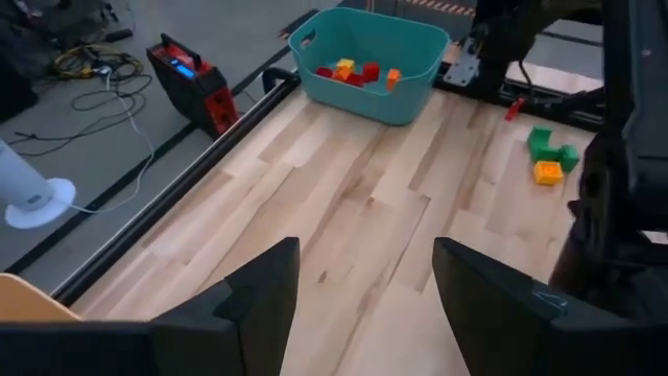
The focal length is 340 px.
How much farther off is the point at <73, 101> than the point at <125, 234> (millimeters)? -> 1659 mm
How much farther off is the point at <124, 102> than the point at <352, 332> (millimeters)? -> 1715 mm
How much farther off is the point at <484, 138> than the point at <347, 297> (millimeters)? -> 174 mm
